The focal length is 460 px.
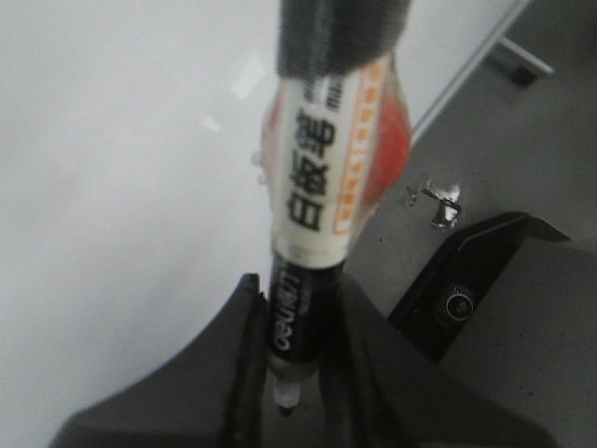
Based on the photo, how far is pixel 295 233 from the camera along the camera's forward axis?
87mm

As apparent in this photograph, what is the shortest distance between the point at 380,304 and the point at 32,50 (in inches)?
38.50

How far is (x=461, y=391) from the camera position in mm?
71

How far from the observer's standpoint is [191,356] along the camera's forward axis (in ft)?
0.261

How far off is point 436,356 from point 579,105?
2.436ft

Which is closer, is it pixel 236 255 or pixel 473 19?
pixel 236 255

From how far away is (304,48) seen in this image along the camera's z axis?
0.068 meters

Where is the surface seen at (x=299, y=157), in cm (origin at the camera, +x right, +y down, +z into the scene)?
(0.0, -0.8, 7.7)

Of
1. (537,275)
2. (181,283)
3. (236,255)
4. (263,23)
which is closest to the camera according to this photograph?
(263,23)

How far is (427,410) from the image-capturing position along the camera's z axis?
0.065 meters

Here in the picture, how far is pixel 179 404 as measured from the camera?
0.204 ft

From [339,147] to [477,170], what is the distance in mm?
1134

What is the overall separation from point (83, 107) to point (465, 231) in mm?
973

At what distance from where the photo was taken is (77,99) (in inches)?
8.75

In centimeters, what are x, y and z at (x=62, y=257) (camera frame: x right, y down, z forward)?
(-12.7, 2.9, 24.8)

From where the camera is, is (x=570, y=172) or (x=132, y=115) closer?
(x=132, y=115)

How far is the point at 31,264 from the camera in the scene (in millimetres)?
238

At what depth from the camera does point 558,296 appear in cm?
70.5

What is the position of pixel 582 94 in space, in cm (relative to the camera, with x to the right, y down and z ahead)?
(71.1, -27.2, 115.7)

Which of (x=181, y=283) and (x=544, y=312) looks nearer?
(x=181, y=283)

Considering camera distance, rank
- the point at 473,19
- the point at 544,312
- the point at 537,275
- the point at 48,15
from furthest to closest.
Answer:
the point at 537,275 > the point at 544,312 > the point at 473,19 > the point at 48,15

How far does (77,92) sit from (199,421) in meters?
0.205

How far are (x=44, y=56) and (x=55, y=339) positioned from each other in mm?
157
